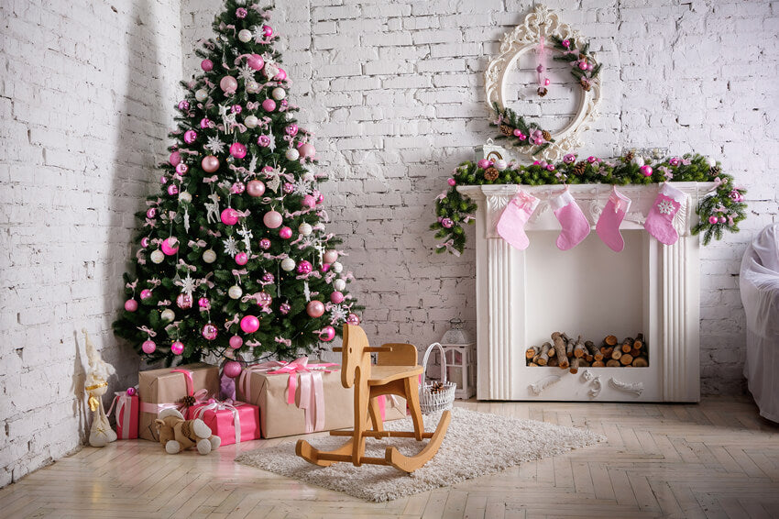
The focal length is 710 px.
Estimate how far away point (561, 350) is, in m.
4.527
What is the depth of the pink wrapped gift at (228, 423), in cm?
371.3
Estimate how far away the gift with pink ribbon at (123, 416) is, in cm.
383.6
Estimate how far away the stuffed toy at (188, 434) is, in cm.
354.5
